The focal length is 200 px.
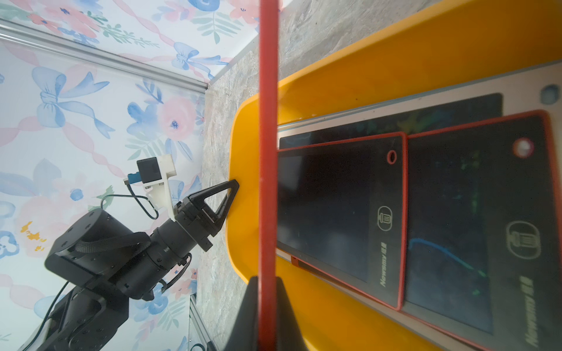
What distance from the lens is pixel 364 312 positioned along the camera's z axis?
19.4 centimetres

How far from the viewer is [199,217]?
299mm

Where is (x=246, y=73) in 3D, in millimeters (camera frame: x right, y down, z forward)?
(-55, -232, 485)

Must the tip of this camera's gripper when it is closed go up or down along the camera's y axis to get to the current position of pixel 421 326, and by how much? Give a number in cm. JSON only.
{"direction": "down", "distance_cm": 6.6}

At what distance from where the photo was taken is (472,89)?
5.28 inches

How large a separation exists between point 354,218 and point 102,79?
0.779 m

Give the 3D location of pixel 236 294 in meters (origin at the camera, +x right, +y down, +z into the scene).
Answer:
(-0.075, 0.261, 0.463)

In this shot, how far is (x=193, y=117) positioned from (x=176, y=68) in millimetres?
164

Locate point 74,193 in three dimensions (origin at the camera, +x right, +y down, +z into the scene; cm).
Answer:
(-56.4, 4.9, 57.0)

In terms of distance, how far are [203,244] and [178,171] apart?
514 mm

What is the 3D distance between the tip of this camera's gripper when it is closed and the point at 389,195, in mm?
134

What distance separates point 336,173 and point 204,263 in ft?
1.938

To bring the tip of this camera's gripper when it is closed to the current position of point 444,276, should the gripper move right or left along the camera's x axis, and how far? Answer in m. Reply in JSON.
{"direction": "right", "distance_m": 0.129}

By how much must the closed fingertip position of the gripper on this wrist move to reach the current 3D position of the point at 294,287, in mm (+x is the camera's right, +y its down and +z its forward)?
(31, 80, 150)

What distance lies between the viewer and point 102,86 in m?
0.599

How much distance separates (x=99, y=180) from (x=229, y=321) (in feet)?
1.779

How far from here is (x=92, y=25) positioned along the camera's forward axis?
1.575 ft

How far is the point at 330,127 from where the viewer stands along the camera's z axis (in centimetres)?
23.3

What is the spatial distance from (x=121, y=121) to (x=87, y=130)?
9.1 cm

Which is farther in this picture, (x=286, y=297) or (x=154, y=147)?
(x=154, y=147)

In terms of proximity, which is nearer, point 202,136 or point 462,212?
point 462,212

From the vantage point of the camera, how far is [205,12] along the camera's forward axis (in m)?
0.421

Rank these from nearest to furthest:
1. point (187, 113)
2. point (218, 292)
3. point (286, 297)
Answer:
point (286, 297), point (218, 292), point (187, 113)

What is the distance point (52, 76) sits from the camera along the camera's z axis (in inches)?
21.11

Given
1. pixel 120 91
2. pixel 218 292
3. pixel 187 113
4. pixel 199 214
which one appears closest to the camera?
pixel 199 214

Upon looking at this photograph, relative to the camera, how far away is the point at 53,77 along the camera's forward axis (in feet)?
1.763

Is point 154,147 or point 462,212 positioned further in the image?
point 154,147
